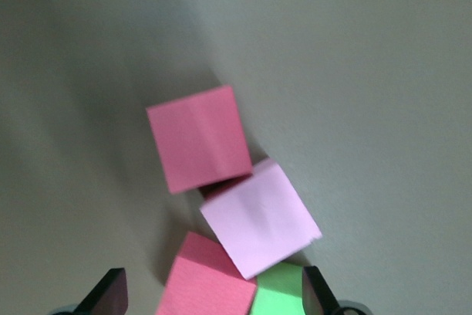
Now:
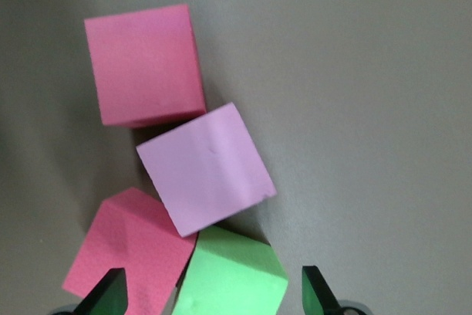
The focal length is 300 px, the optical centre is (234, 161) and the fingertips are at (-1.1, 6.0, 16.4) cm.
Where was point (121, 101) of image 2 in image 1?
[184, 172]
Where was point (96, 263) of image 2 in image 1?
[176, 308]
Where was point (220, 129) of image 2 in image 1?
[268, 187]
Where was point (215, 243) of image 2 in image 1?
[271, 278]
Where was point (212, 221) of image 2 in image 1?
[269, 263]
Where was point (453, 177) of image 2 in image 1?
out of view
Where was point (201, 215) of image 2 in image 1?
[259, 259]
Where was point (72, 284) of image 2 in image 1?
out of view
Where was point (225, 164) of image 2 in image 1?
[276, 215]
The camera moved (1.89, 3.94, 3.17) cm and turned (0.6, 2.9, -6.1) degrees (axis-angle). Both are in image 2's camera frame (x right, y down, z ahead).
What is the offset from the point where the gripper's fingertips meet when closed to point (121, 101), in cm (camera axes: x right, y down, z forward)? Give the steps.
Same point in image 1: (184, 172)
Lens distortion: small
Without the rotation = (184, 172) rotated by (-0.6, -2.9, 6.1) degrees = (167, 169)
Disparity in y = 169 − 101 = 68 px
Pixels from centre = 169 − 161 = 8 px
Depth = (focal length × move down − pixels from centre × move ahead) / disparity = (300 × 3.94 − 8 × 3.17) / 68 = (1182 − 25.36) / 68 = 1156.64 / 68 = 17.0 cm
Right of the camera = (x − centre x) × depth / focal length = (121 − 234) × 17.0 / 300 = -6.4 cm
Down from the camera = (y − centre y) × depth / focal length = (101 − 161) × 17.0 / 300 = -3.4 cm
From the fingertips = (right, down, depth) − fingertips = (-6.4, -3.4, 17.0) − (-1.1, 6.0, 16.4) = (-5.3, -9.4, 0.6) cm
Between the fingers? no
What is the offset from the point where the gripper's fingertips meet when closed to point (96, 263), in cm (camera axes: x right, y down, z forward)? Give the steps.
Same point in image 1: (176, 308)
Lens distortion: small
Without the rotation = (176, 308) rotated by (-0.6, -2.9, 6.1) degrees = (144, 306)
Disparity in x = 144 − 96 = 48 px
Pixels from centre = 144 − 234 = -90 px
Depth = (focal length × move right − pixels from centre × move ahead) / disparity = (300 × 1.89 − (-90) × 3.17) / 48 = (567 − (-285.3)) / 48 = 852.3 / 48 = 17.8 cm
Right of the camera = (x − centre x) × depth / focal length = (96 − 234) × 17.8 / 300 = -8.2 cm
Down from the camera = (y − centre y) × depth / focal length = (263 − 161) × 17.8 / 300 = 6.1 cm
From the fingertips = (right, down, depth) − fingertips = (-8.2, 6.1, 17.8) − (-1.1, 6.0, 16.4) = (-7.1, 0.1, 1.4) cm
Between the fingers? no
